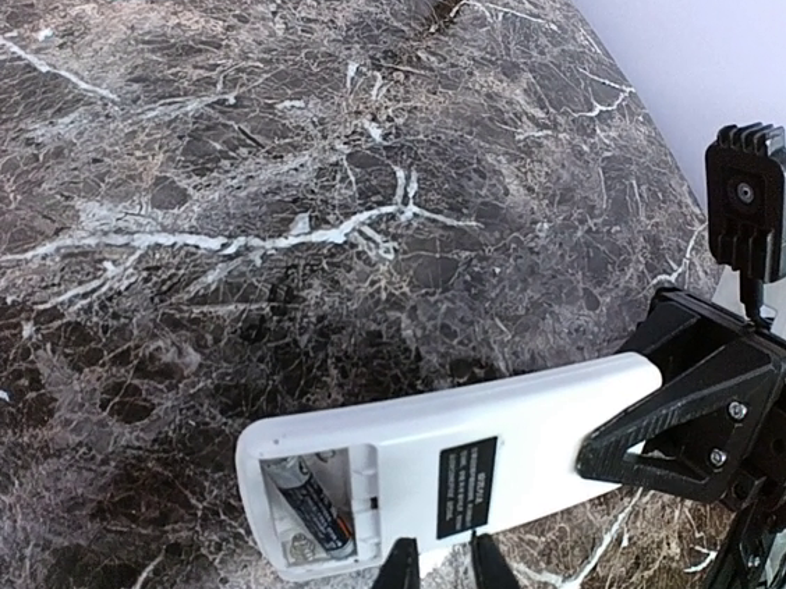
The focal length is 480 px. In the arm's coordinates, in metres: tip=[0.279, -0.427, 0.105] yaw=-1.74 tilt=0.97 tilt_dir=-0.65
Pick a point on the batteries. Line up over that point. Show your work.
Batteries: pixel (318, 506)
Where the gripper would land: (369, 540)
Offset right in the image ≈ -0.016 m
Offset up in the image ≈ 0.009 m
Image right, in the arm's axes = (cos(yaw), sin(yaw)) = (cos(-1.74), sin(-1.74)) = (-0.168, -0.986)
Image up, in the arm's axes = (-sin(yaw), cos(yaw)) = (0.986, -0.168)
Move = offset right × image right + offset up × image up = -0.016 × (-0.168, -0.986) + 0.009 × (0.986, -0.168) = (0.012, 0.014) m
Target = tip + move = (0.279, -0.427) + (0.012, 0.014) = (0.291, -0.413) m
Distance to move = √(0.012² + 0.014²) = 0.018 m
Lined up before the move (within 0.02 m)? 0.018 < 0.02, so yes
